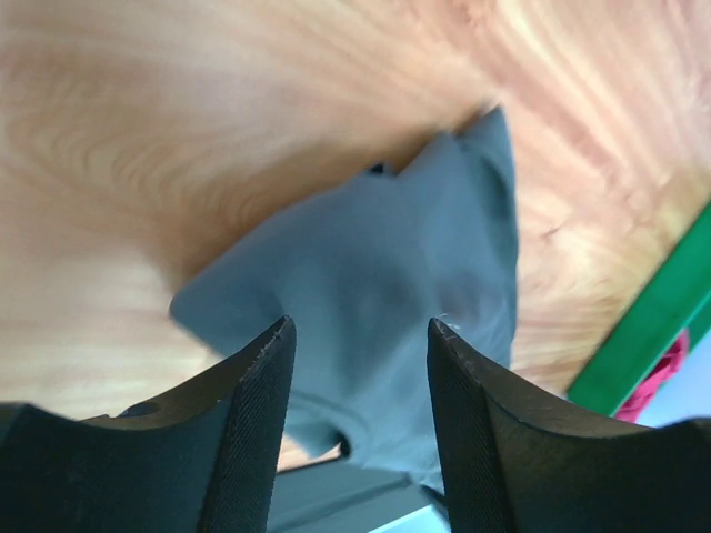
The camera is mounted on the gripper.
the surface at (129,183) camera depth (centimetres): 13.5
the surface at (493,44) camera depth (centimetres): 19.4
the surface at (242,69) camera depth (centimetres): 13.7
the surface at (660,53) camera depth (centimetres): 28.3
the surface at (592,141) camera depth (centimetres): 29.0
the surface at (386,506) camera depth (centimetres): 40.5
